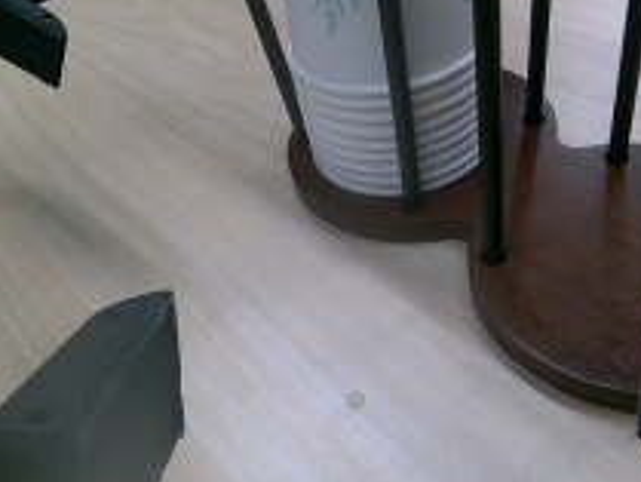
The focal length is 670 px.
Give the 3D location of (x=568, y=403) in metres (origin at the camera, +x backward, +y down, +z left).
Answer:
(-0.182, 0.046, -0.070)

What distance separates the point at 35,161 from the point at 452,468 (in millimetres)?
256

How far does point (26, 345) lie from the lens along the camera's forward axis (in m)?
0.245

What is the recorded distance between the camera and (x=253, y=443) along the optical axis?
0.639 feet

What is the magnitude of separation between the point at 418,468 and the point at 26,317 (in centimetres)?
16.2

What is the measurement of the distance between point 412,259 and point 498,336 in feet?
0.161

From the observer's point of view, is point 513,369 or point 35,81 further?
point 35,81

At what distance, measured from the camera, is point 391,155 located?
9.01 inches

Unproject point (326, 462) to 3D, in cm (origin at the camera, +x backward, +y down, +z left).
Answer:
(-18.5, 6.3, -0.2)

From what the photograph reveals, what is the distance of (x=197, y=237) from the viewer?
0.267m

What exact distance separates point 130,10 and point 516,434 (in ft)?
1.226

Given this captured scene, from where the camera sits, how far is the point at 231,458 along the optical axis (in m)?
0.192

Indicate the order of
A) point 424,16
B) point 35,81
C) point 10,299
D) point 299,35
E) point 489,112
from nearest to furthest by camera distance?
point 489,112, point 424,16, point 299,35, point 10,299, point 35,81

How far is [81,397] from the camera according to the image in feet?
0.229

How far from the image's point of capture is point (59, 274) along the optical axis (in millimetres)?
269

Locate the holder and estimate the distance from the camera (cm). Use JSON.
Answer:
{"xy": [624, 277], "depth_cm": 19.7}

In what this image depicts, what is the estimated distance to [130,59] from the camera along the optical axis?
0.392 metres

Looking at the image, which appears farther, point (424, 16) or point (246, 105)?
point (246, 105)
